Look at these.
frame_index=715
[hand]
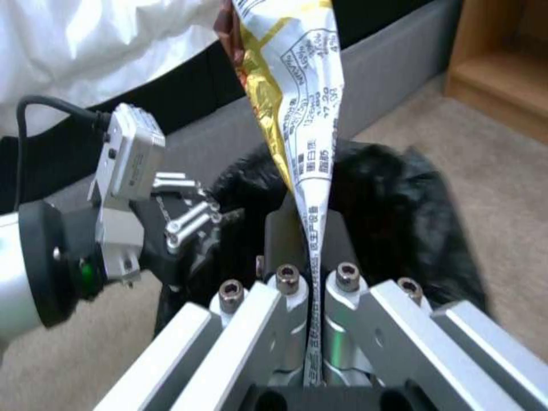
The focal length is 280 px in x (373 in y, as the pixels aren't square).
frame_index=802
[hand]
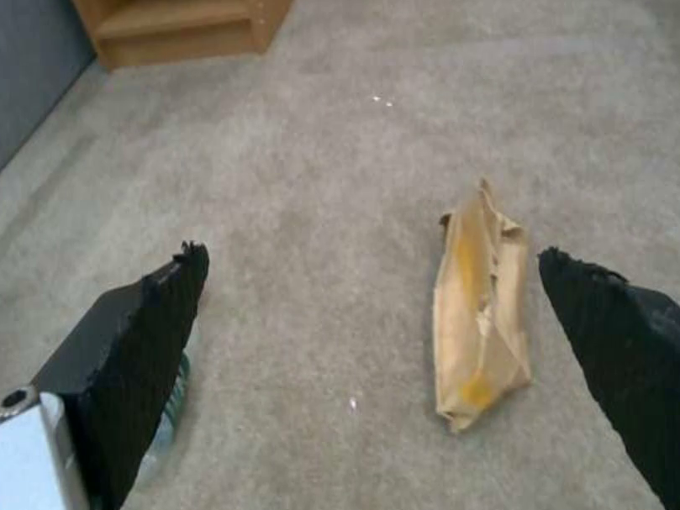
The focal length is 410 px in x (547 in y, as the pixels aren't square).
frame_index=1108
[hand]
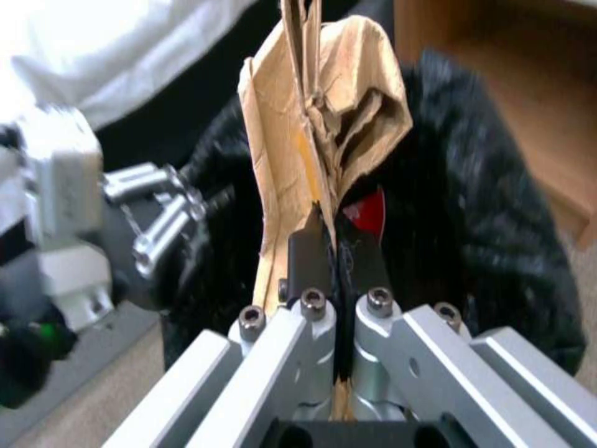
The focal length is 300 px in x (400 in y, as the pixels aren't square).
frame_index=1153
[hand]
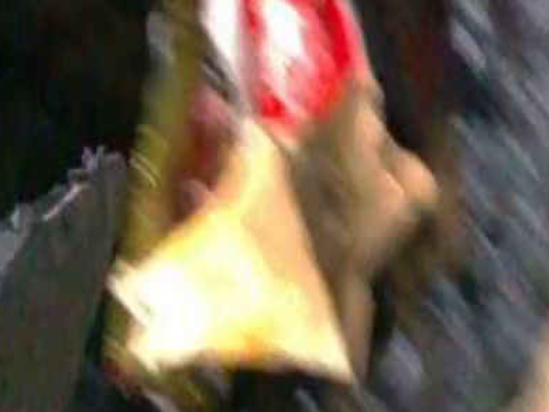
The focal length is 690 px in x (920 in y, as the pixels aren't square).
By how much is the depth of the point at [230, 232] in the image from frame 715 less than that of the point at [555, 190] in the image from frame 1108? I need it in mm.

202

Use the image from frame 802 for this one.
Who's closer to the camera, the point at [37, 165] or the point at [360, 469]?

point at [360, 469]

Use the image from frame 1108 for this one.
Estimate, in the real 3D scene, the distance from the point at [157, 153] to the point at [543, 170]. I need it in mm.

643

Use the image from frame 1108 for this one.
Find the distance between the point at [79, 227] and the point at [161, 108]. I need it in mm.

355

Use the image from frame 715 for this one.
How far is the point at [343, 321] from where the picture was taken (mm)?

89

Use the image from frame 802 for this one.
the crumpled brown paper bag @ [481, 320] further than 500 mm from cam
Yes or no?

no

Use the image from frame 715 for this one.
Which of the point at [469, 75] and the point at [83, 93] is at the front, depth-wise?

point at [83, 93]

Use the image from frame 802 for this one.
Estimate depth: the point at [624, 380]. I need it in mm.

91

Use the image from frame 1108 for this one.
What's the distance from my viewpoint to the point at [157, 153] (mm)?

521

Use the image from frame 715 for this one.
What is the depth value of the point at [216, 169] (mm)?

640

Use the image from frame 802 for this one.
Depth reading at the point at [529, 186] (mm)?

492

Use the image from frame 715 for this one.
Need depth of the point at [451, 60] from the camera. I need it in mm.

816

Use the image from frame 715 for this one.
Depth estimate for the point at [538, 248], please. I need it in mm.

534

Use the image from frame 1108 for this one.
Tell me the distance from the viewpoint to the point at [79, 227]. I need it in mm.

181

